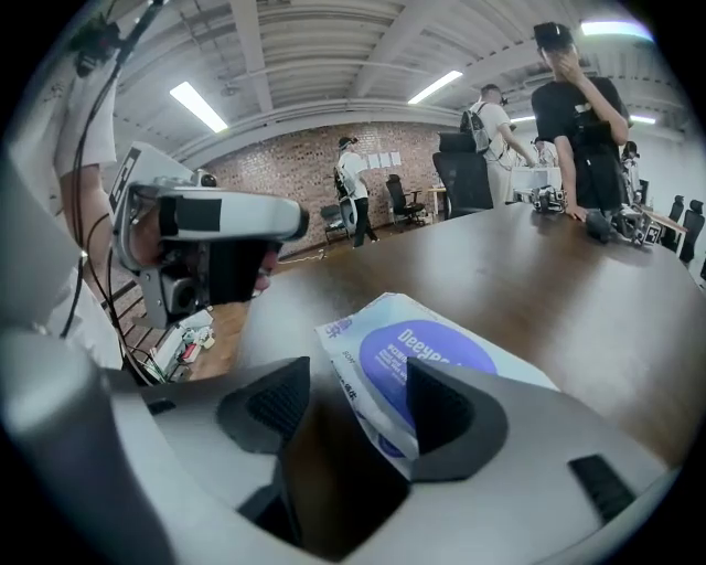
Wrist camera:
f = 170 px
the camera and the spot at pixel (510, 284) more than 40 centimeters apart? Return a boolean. false
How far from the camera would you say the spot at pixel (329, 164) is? 292.0 centimeters
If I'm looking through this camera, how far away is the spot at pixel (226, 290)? 12.8 centimeters
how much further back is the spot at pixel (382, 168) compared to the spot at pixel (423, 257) 290.4 centimeters
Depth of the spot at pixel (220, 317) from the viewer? 190.6 centimeters
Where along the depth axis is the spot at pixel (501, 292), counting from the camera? 17.8 centimeters
